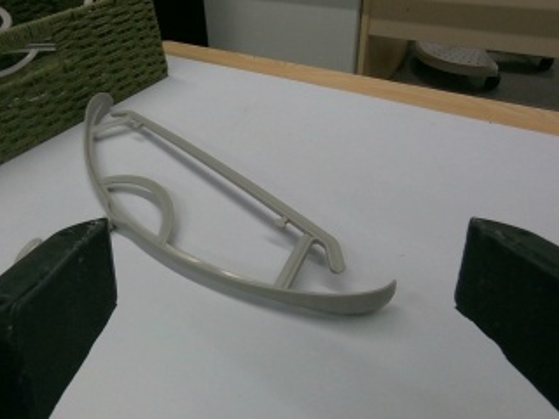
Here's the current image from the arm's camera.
**Say the depth of the surface at x=227, y=304.
A: 38 centimeters B: 26 centimeters**
B

**Where along the depth axis is the surface at x=493, y=248, counting from the camera?
A: 9 centimeters B: 5 centimeters**
A

**How far away does the surface at x=374, y=41 sit from the point where this was shot?
A: 673 centimeters B: 320 centimeters C: 1418 centimeters D: 152 centimeters**
D

**what depth is the surface at x=123, y=68 at
A: 48 centimeters B: 90 centimeters**
A

**Give me the range from the camera to the surface at x=247, y=178.
A: 18 centimeters B: 33 centimeters**
B

**depth from camera for the surface at x=514, y=329
A: 13 centimeters B: 8 centimeters**
B

**Let me check the distance from the surface at x=514, y=329 to the surface at x=123, y=68.
A: 51 centimeters B: 90 centimeters**
A

